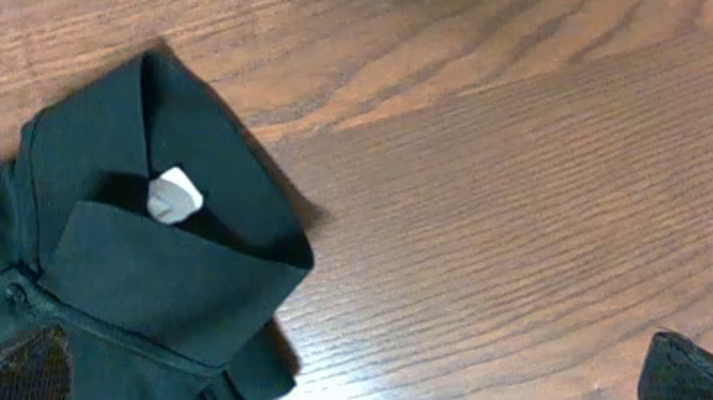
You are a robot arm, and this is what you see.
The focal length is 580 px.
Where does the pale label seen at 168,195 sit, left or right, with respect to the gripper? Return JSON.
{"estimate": "left"}

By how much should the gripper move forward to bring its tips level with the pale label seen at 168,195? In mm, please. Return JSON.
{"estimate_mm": 207}

